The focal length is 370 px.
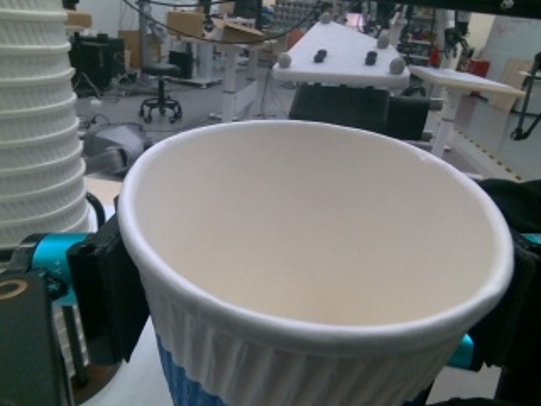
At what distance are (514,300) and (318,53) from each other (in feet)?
0.388

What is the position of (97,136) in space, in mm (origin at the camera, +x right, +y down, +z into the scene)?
(-918, -353, 1912)

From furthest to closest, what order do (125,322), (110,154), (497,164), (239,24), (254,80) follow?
(254,80), (497,164), (239,24), (110,154), (125,322)

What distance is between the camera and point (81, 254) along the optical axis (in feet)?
0.227

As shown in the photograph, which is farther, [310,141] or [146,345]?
[146,345]

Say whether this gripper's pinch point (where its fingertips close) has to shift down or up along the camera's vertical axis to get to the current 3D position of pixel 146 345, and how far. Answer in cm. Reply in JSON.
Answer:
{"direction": "down", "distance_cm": 11.4}

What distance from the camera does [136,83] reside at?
4.007 metres

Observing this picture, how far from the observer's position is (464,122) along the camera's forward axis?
3827 millimetres

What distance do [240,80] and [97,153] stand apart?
1589mm

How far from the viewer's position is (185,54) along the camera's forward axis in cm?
428.8

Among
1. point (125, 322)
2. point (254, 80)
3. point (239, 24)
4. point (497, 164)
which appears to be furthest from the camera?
point (254, 80)

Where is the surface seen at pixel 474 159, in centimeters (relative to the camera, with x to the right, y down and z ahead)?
(170.3, -36.1, 310.6)

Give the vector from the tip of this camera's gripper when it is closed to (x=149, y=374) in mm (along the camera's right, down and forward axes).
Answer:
(-101, 127, 170)

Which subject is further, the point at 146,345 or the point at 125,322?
the point at 146,345

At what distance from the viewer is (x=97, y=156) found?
1791 mm

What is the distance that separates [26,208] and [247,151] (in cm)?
16.3

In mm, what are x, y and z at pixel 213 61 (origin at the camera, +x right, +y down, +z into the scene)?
(-731, -1812, 4686)

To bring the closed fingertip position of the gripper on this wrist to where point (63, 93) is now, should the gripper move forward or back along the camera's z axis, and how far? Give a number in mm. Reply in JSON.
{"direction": "forward", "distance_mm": 84}

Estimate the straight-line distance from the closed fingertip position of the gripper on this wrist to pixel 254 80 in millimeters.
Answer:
3380

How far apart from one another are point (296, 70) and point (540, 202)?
28.8cm

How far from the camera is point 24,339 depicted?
5.2 cm

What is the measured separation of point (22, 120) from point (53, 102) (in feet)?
0.061

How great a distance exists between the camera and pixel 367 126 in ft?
0.496

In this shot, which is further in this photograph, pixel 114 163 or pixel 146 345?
pixel 114 163

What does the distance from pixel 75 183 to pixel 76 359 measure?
0.403 ft

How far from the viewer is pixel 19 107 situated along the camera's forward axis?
0.579 ft

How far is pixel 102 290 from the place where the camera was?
0.233 ft
